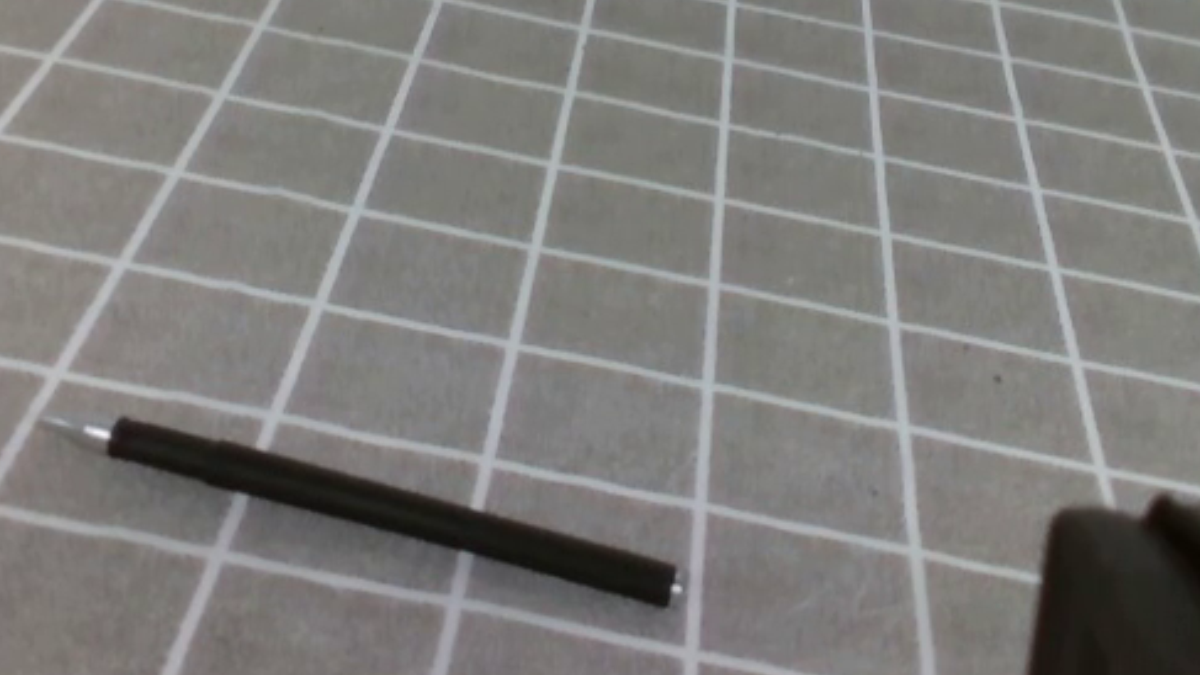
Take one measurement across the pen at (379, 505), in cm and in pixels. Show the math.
Real span: about 16.0 cm
Endpoints: (46, 416), (681, 587)
Apparent span = sqrt((681 - 46)^2 + (587 - 416)^2) = 658 px
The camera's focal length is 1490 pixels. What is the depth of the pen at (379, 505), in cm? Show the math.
Depth = focal length * real span / apparent span = 1490 * 16.0 / 658 = 36.2 cm
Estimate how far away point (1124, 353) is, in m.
0.477
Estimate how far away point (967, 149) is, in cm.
55.3
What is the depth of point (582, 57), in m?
0.548
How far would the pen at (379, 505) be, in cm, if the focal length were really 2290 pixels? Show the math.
Depth = focal length * real span / apparent span = 2290 * 16.0 / 658 = 55.7 cm
